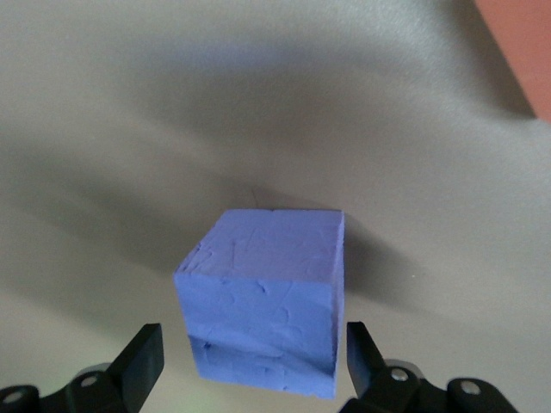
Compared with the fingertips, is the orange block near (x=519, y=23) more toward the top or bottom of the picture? top
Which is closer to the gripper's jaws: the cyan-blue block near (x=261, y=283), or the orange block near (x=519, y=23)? cyan-blue block
